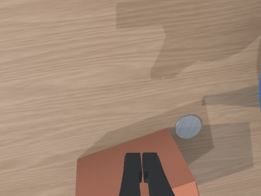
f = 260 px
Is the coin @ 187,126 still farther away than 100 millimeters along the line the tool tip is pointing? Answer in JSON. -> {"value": false}
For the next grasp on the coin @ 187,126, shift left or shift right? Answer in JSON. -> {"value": "right"}
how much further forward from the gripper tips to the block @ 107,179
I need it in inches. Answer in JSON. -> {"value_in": 1.1}
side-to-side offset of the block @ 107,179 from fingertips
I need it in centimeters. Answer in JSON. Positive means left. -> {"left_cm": 2.1}
